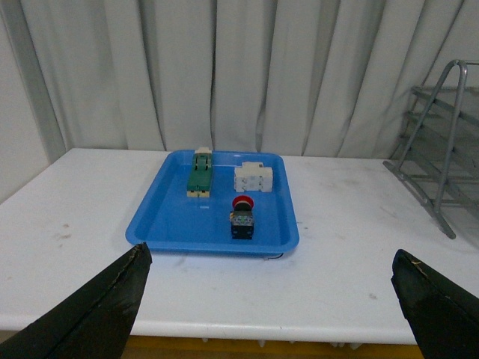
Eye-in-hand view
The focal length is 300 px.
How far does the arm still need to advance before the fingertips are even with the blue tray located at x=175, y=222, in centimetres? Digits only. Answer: 34.7
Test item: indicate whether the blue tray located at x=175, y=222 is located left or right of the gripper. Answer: left
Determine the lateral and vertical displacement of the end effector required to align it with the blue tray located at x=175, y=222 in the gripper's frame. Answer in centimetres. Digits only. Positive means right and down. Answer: (-12.1, 25.4)
